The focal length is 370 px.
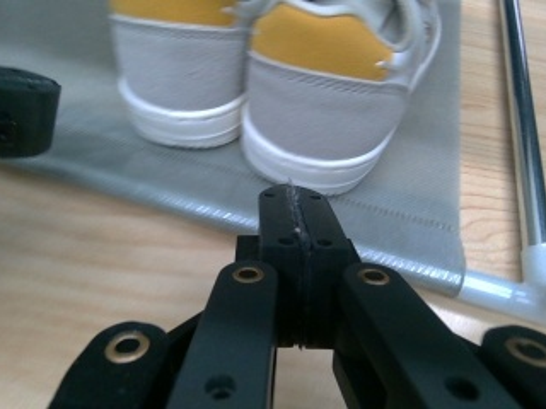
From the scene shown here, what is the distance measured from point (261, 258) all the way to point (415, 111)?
143 millimetres

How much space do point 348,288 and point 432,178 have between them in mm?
114

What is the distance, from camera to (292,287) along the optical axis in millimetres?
79

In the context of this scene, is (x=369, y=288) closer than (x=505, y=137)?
Yes

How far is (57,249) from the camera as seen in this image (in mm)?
136

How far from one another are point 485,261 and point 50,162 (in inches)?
7.07

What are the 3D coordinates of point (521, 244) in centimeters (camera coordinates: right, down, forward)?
(9.8, 1.6, 15.0)

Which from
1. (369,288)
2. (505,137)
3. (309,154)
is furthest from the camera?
(505,137)

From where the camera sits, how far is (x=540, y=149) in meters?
0.180

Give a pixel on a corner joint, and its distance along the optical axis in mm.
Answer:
[541,273], 129 mm

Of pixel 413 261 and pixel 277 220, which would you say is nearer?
pixel 277 220

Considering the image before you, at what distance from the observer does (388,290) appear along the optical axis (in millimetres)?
69

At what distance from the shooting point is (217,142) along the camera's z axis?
16.3cm

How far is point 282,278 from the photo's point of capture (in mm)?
78

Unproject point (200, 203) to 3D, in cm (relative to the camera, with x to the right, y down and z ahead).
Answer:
(-2.8, 0.0, 14.3)

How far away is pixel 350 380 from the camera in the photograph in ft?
0.228

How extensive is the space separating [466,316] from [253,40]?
0.399ft

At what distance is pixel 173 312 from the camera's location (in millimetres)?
127
